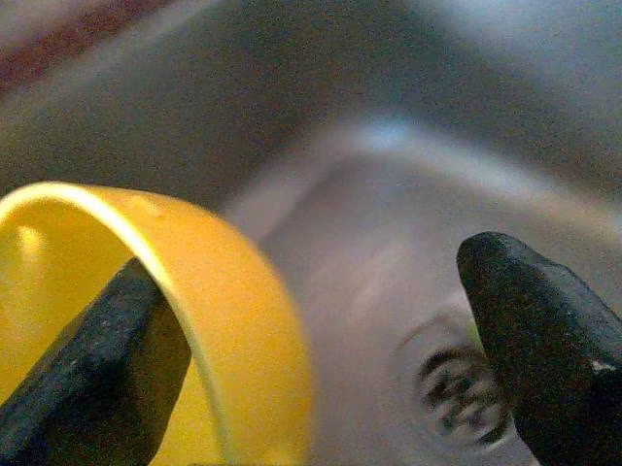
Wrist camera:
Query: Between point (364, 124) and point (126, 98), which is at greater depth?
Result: point (364, 124)
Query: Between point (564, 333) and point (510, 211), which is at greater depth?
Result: point (510, 211)
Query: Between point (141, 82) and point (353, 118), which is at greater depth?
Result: point (353, 118)
